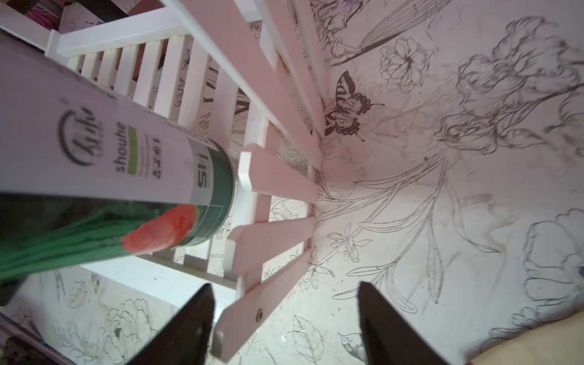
So is the green-striped can left of the fingers, or right of them? Reply in plain English.
Left, I think.
Looking through the gripper camera, what's the vertical distance between the gripper's aim line and the green-striped can in inches? No need to be exact. Reply in plain English.
About 2 in up.
